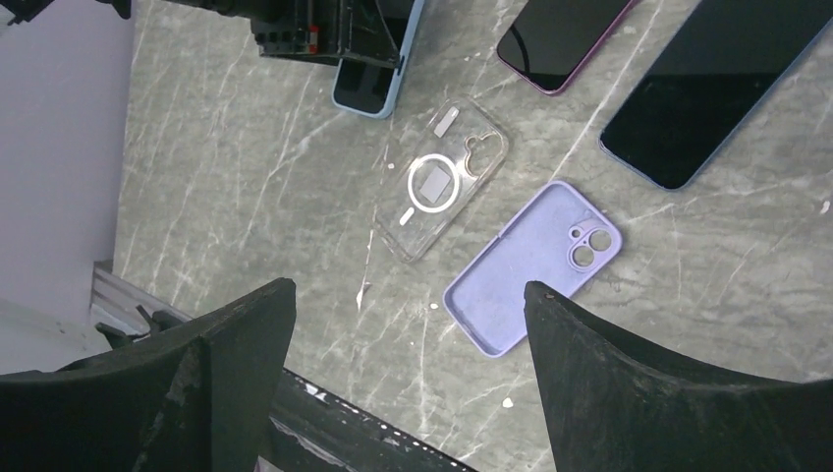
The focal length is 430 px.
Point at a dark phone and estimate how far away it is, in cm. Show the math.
Pixel: (733, 49)
Edges: (674, 36), (754, 106)
Apparent size = √((754 - 674)² + (106 - 36)²) = 106 px
Actual size ≈ 7.2 cm
Depth = focal length × actual size / apparent size = 430 × 7.2 / 106 = 29.2 cm
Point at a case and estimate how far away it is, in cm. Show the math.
Pixel: (536, 250)
Edges: (464, 330), (593, 208)
Apparent size = √((593 - 464)² + (330 - 208)²) = 178 px
Actual size ≈ 15.2 cm
Depth = focal length × actual size / apparent size = 430 × 15.2 / 178 = 36.7 cm
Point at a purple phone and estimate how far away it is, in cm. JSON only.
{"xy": [559, 29], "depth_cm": 33.6}
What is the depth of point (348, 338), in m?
0.455
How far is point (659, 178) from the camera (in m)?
0.304
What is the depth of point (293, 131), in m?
0.488
